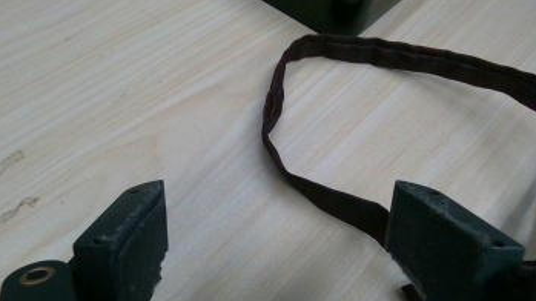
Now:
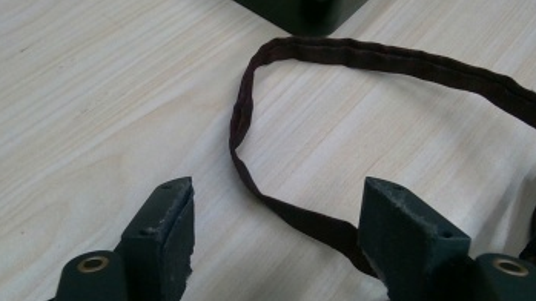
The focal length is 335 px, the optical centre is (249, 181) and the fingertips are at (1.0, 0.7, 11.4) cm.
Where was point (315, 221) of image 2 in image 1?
[344, 204]
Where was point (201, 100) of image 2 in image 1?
[234, 90]
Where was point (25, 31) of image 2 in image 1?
[69, 23]
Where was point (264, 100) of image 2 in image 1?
[294, 93]
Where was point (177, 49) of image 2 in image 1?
[212, 43]
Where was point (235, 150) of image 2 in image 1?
[268, 136]
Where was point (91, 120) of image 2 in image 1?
[129, 104]
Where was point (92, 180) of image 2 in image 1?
[129, 158]
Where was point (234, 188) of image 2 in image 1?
[265, 171]
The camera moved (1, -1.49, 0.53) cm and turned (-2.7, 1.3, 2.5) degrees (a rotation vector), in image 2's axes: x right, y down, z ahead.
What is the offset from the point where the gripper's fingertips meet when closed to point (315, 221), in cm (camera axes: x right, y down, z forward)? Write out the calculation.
Match in image 1: (344, 204)
Lens distortion: small
With the camera's turn undone = (344, 204) rotated by (2.7, -1.3, -2.5) degrees = (336, 184)
Parallax in y = 184 - 221 = -37 px
Pixels from centre = 184 - 181 = 3 px
Depth = (focal length * move down - pixels from centre * move ahead) / parallax = (335 * (-1.49) - 3 * 0.53) / (-37) = (-499.15 - 1.59) / (-37) = -500.74 / (-37) = 13.5 cm
Right of the camera = (x - centre x) * depth / focal length = (315 - 249) * 13.5 / 335 = 2.7 cm
Down from the camera = (y - centre y) * depth / focal length = (221 - 181) * 13.5 / 335 = 1.6 cm
From the fingertips = (right, down, depth) - fingertips = (2.7, 1.6, 13.5) - (1.0, 0.7, 11.4) = (1.7, 0.9, 2.1) cm
Between the fingers? no
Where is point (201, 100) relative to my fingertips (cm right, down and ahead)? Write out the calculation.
Match in image 1: (234, 90)
Lens distortion: small
With the camera's turn undone = (234, 90) rotated by (2.7, -1.3, -2.5) degrees = (222, 74)
Parallax in y = 74 - 100 = -26 px
Pixels from centre = 74 - 181 = -107 px
Depth = (focal length * move down - pixels from centre * move ahead) / parallax = (335 * (-1.49) - (-107) * 0.53) / (-26) = (-499.15 - (-56.71)) / (-26) = -442.44 / (-26) = 17.0 cm
Right of the camera = (x - centre x) * depth / focal length = (201 - 249) * 17.0 / 335 = -2.4 cm
Down from the camera = (y - centre y) * depth / focal length = (100 - 181) * 17.0 / 335 = -4.1 cm
From the fingertips = (right, down, depth) - fingertips = (-2.4, -4.1, 17.0) - (1.0, 0.7, 11.4) = (-3.4, -4.8, 5.6) cm
Between the fingers? no
